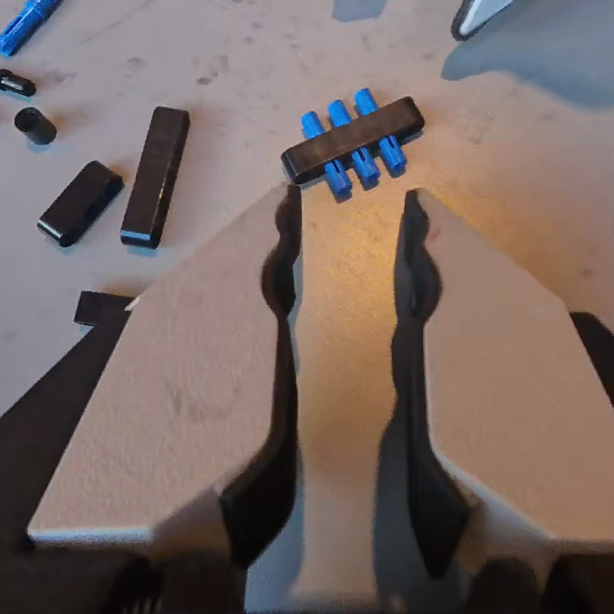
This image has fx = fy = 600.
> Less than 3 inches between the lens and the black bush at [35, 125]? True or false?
false
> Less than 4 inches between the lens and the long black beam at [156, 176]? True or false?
false
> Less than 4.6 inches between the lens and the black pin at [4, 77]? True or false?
false
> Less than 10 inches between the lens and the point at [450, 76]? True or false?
true
